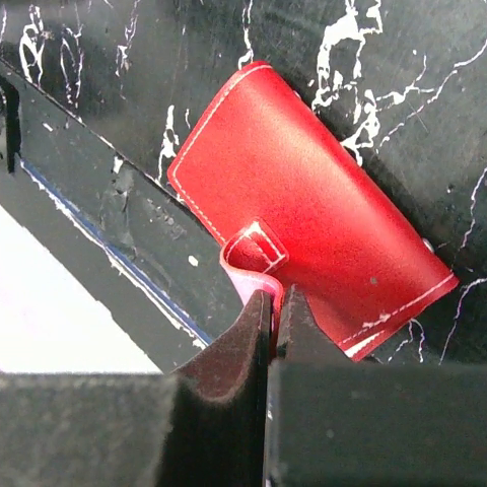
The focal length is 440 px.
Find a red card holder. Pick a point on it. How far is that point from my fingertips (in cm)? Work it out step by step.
Where the fingertips would meet: pixel (278, 300), depth ≈ 14.9 cm
Red card holder: pixel (302, 220), depth ≈ 16.2 cm
Ahead = object depth - fingertip depth = 16.2 - 14.9 = 1.3 cm
Right of the fingertips ≈ 0.8 cm
Down from the fingertips ≈ -2.8 cm
Straight-line distance = sqrt(ahead^2 + right^2 + down^2) = sqrt(1.3^2 + 0.8^2 + (-2.8)^2) = 3.2 cm
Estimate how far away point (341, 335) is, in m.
0.17
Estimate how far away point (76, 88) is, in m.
0.26
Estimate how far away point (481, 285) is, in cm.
15.0
